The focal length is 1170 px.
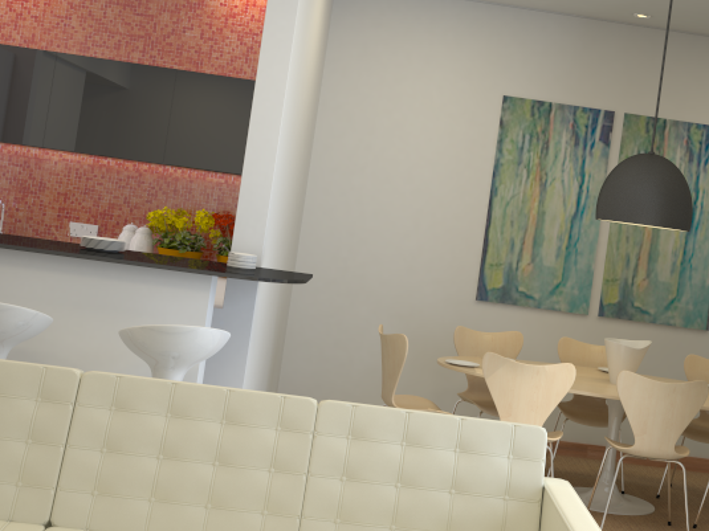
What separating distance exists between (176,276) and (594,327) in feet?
13.1

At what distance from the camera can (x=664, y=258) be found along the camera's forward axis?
8435mm

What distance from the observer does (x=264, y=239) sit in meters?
6.04

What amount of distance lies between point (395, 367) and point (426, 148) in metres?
2.19

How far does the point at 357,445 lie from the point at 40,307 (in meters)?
2.07

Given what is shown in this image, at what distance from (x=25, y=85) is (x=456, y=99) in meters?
2.97

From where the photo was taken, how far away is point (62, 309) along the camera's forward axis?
545cm

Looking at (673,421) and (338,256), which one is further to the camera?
(338,256)

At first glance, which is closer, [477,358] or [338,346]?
[477,358]

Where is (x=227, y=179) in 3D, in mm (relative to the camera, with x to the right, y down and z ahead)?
(-902, -622, 8516)

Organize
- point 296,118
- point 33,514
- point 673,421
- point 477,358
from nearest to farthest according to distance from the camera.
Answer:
point 33,514 < point 673,421 < point 296,118 < point 477,358

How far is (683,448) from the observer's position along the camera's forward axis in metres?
6.59

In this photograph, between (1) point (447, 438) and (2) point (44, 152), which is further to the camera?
(2) point (44, 152)

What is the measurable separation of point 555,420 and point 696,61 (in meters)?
2.83

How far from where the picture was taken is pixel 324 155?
849 cm

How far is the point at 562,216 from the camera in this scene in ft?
27.7

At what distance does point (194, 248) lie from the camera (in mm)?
8123

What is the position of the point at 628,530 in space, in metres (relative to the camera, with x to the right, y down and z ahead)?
(1.53, 1.48, 6.57)

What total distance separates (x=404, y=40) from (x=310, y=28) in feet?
5.50

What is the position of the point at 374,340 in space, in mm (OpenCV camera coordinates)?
(150, 539, 8544)

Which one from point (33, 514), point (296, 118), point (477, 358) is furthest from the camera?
point (477, 358)

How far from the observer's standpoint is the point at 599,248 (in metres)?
8.46

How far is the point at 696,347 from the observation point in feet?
27.8
